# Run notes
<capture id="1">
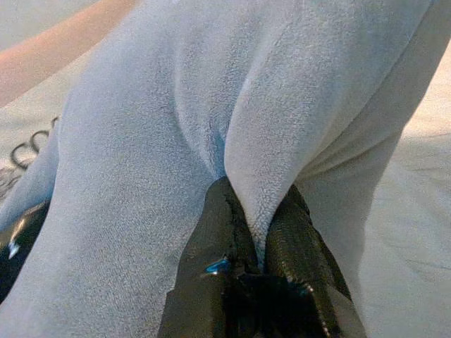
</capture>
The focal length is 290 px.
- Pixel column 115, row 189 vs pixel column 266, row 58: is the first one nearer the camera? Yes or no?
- No
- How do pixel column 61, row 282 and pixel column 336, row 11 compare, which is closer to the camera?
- Pixel column 336, row 11
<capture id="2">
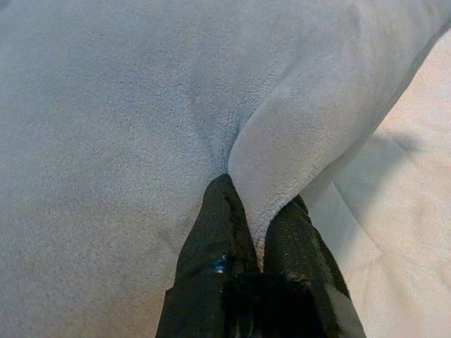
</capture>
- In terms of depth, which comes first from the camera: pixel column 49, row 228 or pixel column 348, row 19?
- Pixel column 49, row 228
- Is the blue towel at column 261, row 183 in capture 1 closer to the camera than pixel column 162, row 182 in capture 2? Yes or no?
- Yes
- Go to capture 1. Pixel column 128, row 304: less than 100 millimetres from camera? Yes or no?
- Yes
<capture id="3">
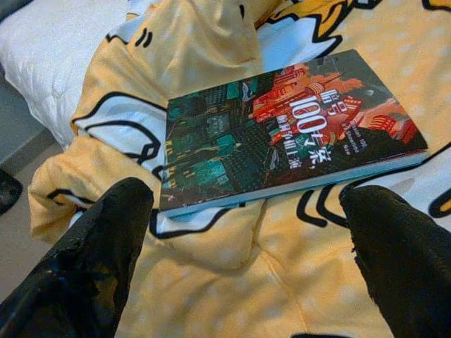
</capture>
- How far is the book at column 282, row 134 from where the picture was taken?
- Approx. 237 millimetres
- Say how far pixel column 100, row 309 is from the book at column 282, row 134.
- Approx. 196 millimetres
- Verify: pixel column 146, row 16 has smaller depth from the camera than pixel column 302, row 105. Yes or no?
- No
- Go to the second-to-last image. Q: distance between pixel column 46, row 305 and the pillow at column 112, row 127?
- Approx. 59 millimetres
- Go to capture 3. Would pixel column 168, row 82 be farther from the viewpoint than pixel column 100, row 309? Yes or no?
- Yes
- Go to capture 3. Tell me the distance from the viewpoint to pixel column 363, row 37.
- Approx. 278 millimetres
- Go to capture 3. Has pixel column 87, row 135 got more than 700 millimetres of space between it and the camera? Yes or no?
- No
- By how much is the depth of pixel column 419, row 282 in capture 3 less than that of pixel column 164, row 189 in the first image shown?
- 36 millimetres
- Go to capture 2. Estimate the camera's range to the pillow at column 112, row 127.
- Approx. 105 millimetres
